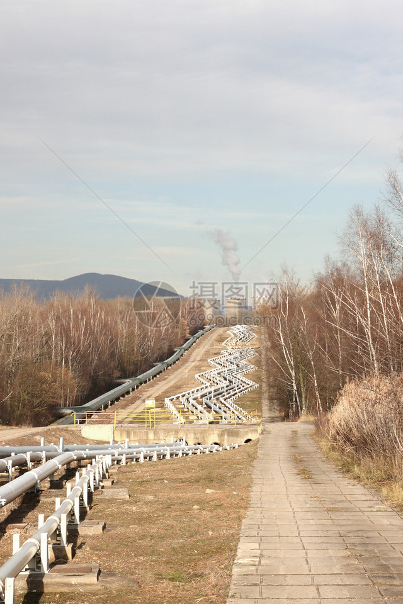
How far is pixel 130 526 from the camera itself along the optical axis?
32.5 ft

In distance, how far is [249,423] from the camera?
35729 millimetres

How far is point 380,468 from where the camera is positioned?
13.7m

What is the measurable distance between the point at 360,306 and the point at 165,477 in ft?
66.6

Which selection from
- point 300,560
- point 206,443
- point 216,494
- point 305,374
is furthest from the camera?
point 305,374

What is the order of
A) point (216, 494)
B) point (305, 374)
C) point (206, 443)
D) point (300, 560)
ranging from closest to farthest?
1. point (300, 560)
2. point (216, 494)
3. point (206, 443)
4. point (305, 374)

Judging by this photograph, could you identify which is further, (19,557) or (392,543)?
(392,543)

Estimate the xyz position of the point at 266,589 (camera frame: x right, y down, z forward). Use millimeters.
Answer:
(624, 2787, 6302)

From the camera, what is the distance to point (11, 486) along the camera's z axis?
10048 mm

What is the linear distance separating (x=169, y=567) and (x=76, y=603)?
1.73m

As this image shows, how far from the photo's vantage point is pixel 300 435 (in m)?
27.3

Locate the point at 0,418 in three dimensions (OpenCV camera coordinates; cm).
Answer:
(-1486, 862, 4851)

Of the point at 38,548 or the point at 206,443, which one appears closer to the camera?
the point at 38,548

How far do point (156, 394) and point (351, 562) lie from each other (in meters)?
51.7

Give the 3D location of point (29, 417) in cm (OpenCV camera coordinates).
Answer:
(-1284, 863, 4881)

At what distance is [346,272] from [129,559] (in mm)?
35792

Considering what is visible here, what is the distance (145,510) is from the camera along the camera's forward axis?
11.4m

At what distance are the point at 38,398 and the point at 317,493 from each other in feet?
131

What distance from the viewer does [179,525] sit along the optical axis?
33.0 ft

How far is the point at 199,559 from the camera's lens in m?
7.95

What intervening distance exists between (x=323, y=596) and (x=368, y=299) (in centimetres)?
2157

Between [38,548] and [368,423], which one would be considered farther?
[368,423]

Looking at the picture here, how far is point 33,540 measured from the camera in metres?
6.36
